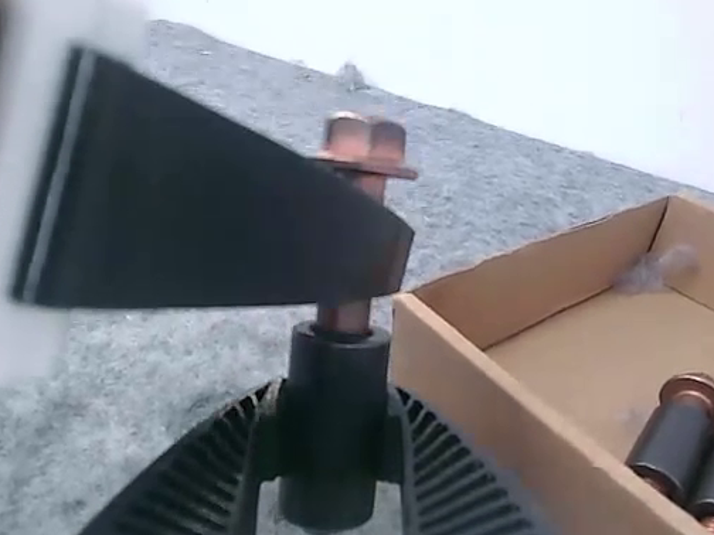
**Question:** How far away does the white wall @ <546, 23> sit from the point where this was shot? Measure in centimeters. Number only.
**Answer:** 42.0

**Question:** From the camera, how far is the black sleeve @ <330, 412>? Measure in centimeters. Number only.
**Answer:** 11.5

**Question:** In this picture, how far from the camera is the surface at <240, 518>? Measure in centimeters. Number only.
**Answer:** 8.9

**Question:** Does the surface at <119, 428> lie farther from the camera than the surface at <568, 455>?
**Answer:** Yes

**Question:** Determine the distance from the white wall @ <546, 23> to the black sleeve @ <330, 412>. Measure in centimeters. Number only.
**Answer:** 38.1

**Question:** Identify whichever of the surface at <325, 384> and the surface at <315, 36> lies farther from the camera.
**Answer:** surface at <315, 36>

